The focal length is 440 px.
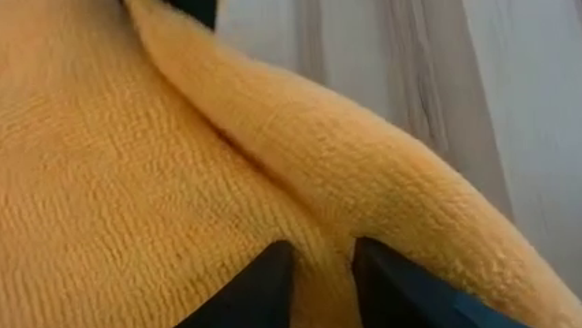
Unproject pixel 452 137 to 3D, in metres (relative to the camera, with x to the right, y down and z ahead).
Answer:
(0.048, -0.008, 0.132)

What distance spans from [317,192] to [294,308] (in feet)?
0.10

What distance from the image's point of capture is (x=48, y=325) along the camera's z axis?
115mm

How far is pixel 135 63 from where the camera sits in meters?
0.14

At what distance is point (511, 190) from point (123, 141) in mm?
113

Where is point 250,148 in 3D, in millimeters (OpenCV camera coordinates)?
(-11, -4, 120)

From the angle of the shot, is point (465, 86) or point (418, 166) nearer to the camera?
point (418, 166)

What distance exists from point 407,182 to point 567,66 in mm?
77

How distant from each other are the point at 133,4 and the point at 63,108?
3.8 cm

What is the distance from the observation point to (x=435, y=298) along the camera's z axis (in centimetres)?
7.2

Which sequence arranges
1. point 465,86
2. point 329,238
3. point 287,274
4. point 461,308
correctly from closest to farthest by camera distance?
point 461,308, point 287,274, point 329,238, point 465,86

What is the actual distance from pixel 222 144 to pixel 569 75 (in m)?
0.11

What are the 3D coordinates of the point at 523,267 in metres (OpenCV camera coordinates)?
(0.050, 0.022, 0.095)

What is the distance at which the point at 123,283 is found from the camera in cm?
11.6

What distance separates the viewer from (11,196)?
12.7 cm

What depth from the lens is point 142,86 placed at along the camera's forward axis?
0.14 metres

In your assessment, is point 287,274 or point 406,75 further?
point 406,75

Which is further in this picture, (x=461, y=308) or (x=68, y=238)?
(x=68, y=238)

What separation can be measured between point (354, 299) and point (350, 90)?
6.3 centimetres

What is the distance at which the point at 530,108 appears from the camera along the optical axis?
0.14 metres

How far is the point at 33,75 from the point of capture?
139 mm

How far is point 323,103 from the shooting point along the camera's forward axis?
0.373 feet

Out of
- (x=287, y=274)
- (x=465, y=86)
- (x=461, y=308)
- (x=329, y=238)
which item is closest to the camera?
(x=461, y=308)
